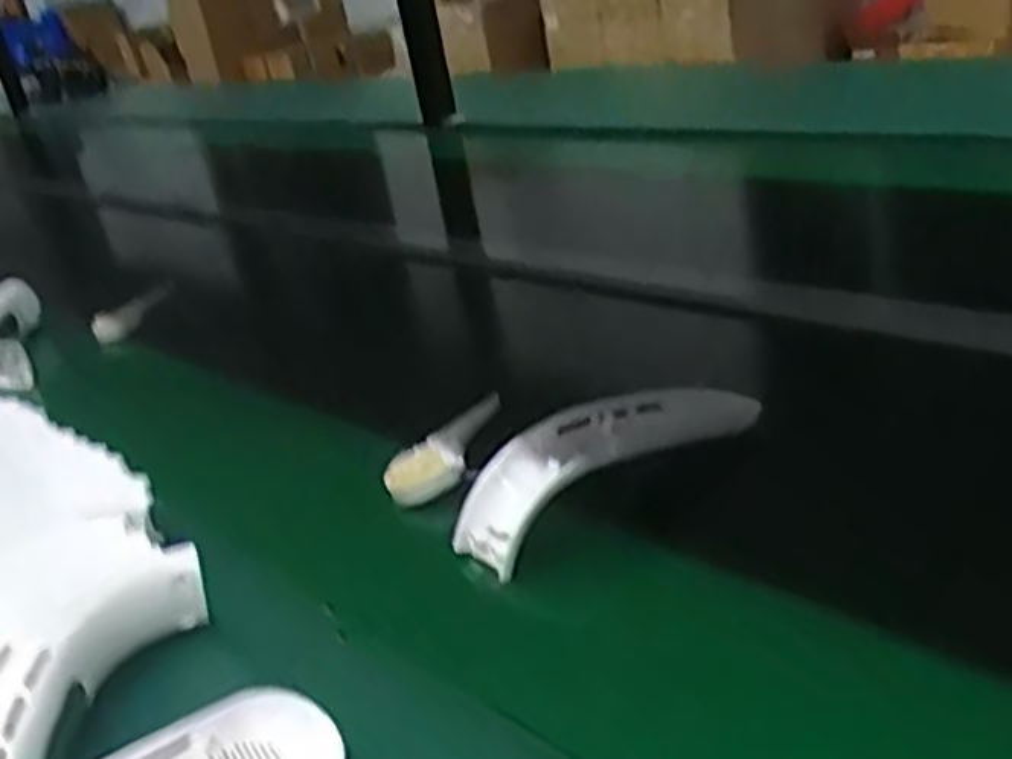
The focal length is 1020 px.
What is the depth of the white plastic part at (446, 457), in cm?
61.8
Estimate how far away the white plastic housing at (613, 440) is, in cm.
56.5
